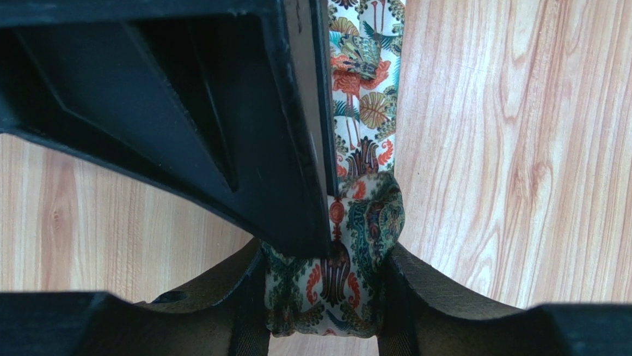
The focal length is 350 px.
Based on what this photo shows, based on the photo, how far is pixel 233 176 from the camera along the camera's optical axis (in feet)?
0.286

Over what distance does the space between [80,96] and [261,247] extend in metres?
0.063

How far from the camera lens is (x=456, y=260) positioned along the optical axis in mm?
153

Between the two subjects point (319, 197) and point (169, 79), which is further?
point (319, 197)

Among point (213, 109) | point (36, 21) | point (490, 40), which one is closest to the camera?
point (36, 21)

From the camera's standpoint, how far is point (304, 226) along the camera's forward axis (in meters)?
0.096

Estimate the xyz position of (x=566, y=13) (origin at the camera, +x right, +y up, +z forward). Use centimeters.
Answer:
(10.4, 6.8, 14.3)

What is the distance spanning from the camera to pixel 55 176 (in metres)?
0.158

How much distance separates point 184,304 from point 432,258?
0.382 ft

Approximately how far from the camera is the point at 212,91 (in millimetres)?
72

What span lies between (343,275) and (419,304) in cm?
3.8

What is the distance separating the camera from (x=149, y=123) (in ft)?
0.252

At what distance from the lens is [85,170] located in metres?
0.158

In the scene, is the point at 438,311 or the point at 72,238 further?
the point at 72,238

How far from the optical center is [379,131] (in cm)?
12.1

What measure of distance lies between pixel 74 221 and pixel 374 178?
13.6 cm

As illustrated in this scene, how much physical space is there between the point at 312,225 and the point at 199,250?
3.29 inches

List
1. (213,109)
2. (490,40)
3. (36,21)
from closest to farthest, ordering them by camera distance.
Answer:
(36,21), (213,109), (490,40)

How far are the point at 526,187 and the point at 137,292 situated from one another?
0.588 feet

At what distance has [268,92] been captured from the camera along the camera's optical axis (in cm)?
6.7

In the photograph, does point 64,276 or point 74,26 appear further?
point 64,276

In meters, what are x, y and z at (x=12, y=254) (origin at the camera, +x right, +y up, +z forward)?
(-0.137, -0.035, 0.162)

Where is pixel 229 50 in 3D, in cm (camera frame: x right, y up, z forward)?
(-1.5, 2.3, 6.4)
